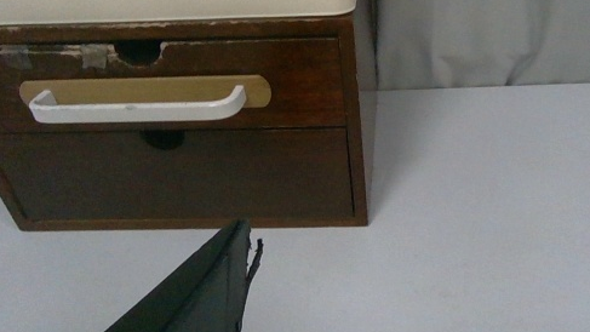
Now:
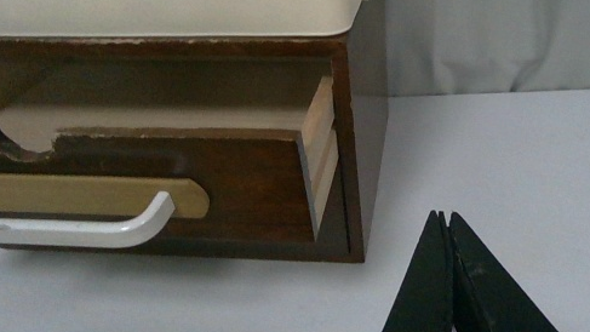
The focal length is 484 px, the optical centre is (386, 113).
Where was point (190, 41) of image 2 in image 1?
[212, 23]
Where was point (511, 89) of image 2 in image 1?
[507, 82]
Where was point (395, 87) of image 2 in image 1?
[395, 81]
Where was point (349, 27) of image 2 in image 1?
[353, 7]
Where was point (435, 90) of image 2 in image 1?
[434, 83]
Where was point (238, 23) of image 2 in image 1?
[253, 9]
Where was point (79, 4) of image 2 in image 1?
out of view
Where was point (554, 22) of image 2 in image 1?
[547, 18]
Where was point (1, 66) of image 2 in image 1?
[36, 49]
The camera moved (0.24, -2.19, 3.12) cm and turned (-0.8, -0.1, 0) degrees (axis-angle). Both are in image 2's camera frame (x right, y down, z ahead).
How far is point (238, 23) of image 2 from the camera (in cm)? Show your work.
In image 1: (253, 9)
Lens distortion: small
Without the rotation = (253, 9) rotated by (0.8, 0.1, 0) degrees = (253, 2)
Shift in y = 2 - 23 = -21 px
Pixels from centre = 2 - 113 = -111 px
Depth = (focal length * move down - pixels from centre * move ahead) / shift = (484 * (-2.19) - (-111) * 3.12) / (-21) = (-1059.96 - (-346.32)) / (-21) = -713.64 / (-21) = 34.0 cm
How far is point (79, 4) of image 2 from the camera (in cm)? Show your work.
In image 1: out of view, so can't triangulate
Estimated depth ~ 32.5 cm
